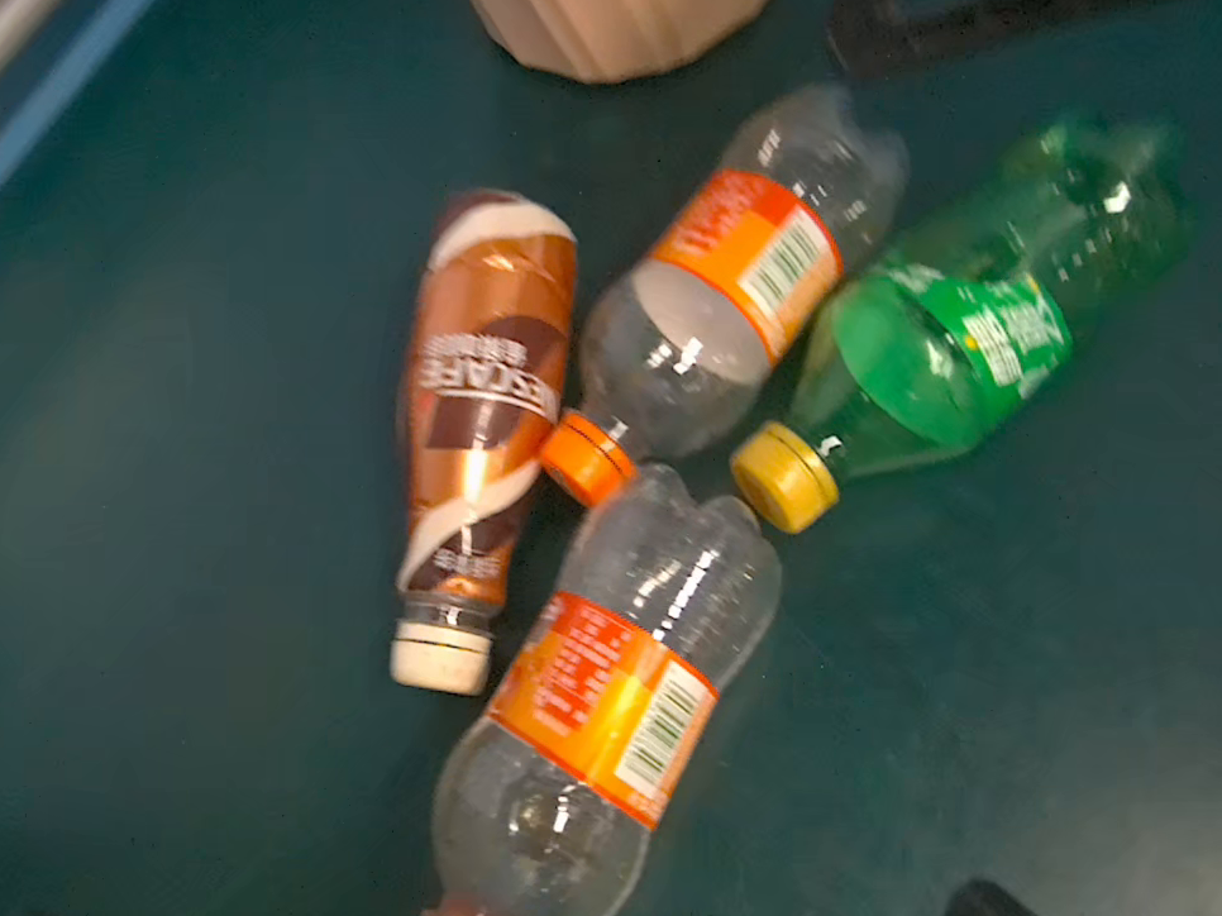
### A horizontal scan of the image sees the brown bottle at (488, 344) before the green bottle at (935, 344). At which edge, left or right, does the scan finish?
Right

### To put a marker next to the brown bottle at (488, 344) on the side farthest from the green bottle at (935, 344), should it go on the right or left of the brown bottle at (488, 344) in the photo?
Left

